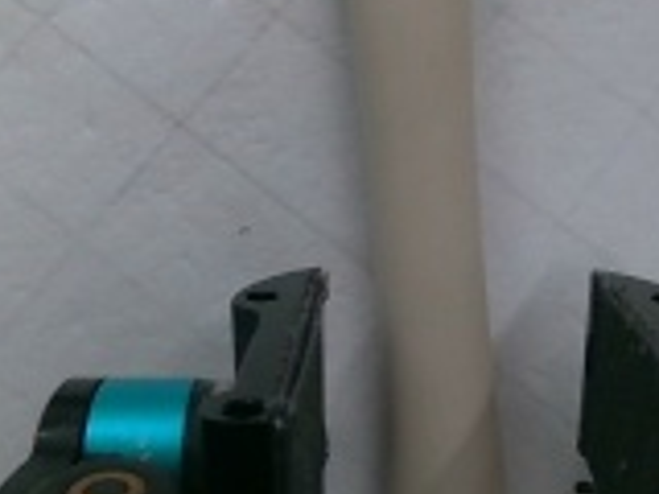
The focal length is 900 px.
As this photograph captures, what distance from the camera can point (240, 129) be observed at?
0.118 metres

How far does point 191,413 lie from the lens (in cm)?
7.4

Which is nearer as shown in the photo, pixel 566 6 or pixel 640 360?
pixel 640 360

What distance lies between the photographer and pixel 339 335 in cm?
11.1

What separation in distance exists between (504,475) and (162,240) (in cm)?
5.1

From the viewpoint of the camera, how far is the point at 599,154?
11.7cm

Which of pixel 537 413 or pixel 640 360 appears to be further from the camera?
pixel 537 413

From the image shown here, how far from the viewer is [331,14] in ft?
0.399

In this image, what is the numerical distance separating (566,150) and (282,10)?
0.138ft

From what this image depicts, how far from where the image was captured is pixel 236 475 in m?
0.064

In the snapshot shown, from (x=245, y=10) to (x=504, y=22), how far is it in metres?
0.035

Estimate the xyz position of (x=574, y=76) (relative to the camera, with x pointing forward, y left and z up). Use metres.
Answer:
(0.119, -0.033, 0.023)

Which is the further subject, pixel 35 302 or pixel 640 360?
pixel 35 302

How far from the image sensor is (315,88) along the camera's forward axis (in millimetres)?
119

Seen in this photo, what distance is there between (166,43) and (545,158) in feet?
0.170

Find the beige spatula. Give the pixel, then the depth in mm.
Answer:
(430, 224), 114 mm

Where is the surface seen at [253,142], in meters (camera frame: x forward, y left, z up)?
(0.117, 0.010, 0.013)

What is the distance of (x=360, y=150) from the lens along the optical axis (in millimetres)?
117
